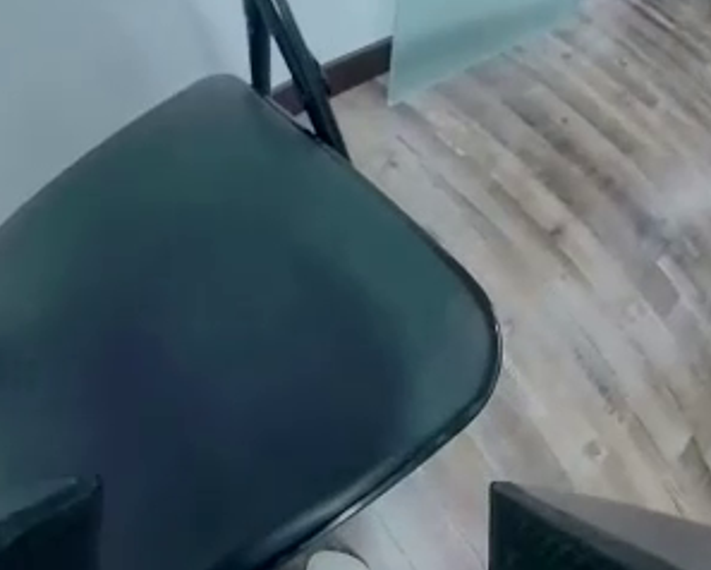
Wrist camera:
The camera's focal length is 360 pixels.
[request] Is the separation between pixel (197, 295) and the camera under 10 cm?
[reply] no
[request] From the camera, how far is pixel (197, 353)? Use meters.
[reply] approximately 0.21 m
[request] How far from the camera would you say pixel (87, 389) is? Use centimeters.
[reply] approximately 20 cm
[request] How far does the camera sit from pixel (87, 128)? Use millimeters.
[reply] approximately 525 mm
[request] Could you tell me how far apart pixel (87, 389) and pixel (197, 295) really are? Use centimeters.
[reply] approximately 10 cm
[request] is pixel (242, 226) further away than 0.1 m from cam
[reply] yes
